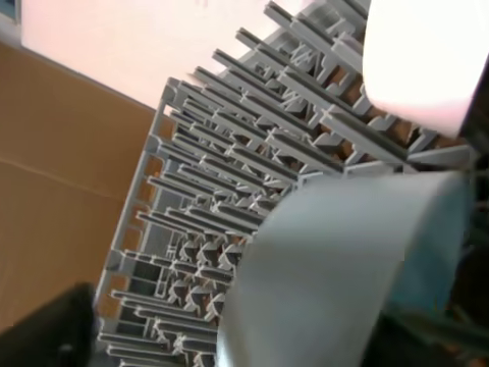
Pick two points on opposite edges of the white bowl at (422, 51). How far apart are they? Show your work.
Physical size ~ 5.2 cm
Opposite edges: (366, 28), (485, 70)
Size in the image = sqrt((485 - 366)**2 + (70 - 28)**2) = 126 px
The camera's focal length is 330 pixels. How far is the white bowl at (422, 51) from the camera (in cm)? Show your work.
Distance from the camera = focal length * physical size / size in the image = 330 * 5.2 / 126 = 13.6 cm
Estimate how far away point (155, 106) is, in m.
0.742
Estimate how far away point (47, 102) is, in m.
0.645
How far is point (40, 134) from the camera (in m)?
0.634
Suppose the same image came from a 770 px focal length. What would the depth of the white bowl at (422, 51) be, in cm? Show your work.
Distance from the camera = focal length * physical size / size in the image = 770 * 5.2 / 126 = 31.8 cm
